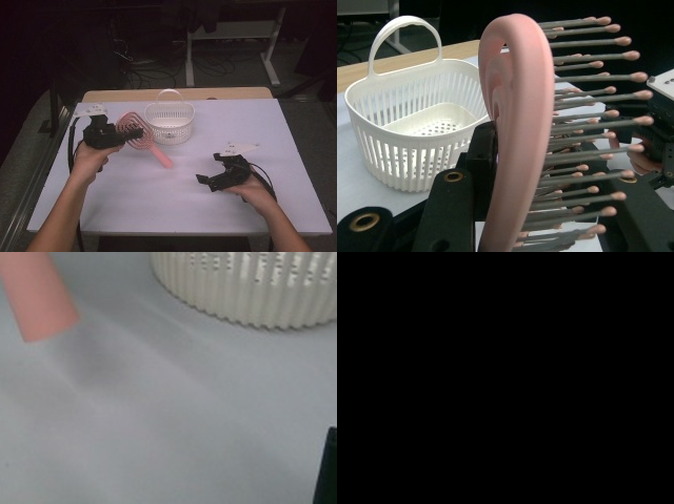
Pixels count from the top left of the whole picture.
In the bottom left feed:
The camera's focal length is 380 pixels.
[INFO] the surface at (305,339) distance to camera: 23.1cm.
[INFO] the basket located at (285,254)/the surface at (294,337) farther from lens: The surface at (294,337).
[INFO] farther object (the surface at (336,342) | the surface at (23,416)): The surface at (336,342).
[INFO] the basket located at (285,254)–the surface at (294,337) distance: 5.1cm.
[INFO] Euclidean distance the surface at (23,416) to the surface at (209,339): 11.7cm.
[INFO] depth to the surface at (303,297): 21.7cm.
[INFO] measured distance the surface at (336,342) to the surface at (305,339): 1.6cm.
